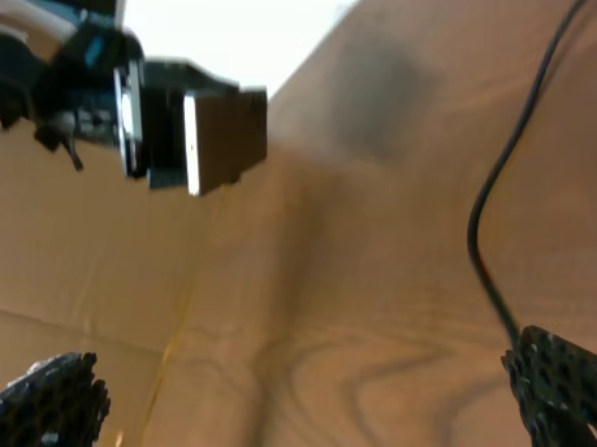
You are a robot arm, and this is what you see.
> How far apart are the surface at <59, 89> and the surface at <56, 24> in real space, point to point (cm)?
71.6 cm
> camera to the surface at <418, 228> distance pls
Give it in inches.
12.5 in
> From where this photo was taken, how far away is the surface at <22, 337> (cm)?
80.4 cm
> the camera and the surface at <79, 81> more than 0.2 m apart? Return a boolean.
true
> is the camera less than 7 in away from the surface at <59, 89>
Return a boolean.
false
